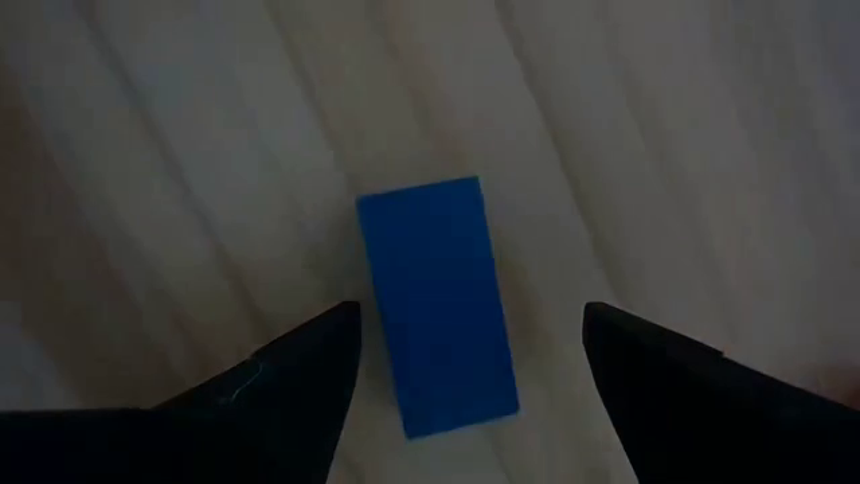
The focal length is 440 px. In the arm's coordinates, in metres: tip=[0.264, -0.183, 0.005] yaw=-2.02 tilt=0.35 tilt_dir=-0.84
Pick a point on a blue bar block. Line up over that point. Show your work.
Blue bar block: at (437, 308)
Going straight down, the gripper lands at: (477, 318)
Offset right in the picture ≈ -0.011 m
Offset up in the picture ≈ 0.004 m
Picture right, in the arm's axes = (cos(yaw), sin(yaw)) = (cos(-2.02), sin(-2.02)) = (-0.434, -0.901)
Picture up, in the arm's axes = (-sin(yaw), cos(yaw)) = (0.901, -0.434)
Move = offset right * picture right + offset up * picture up = -0.011 * (-0.434, -0.901) + 0.004 * (0.901, -0.434) = (0.008, 0.008) m
Target = tip + move = (0.264, -0.183) + (0.008, 0.008) = (0.272, -0.175) m
Distance to move = sqrt(0.008^2 + 0.008^2) = 0.011 m
Lined up before moving (within 0.02 m)? 0.011 < 0.02, so yes
